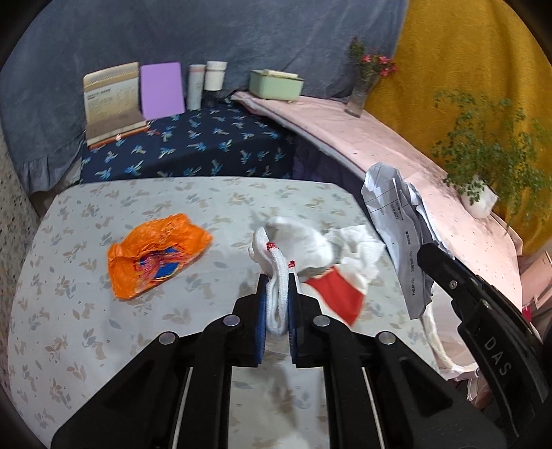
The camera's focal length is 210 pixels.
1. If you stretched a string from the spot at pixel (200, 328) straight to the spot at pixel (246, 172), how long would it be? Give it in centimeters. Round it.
About 58 centimeters.
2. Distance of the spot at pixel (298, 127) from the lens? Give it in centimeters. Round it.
About 61 centimeters.
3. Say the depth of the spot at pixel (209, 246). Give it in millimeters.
About 283 millimeters.
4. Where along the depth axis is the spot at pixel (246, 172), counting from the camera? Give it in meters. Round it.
About 0.70 meters.
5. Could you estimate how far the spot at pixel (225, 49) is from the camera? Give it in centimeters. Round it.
About 61 centimeters.
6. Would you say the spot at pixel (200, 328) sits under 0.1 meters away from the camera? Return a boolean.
False
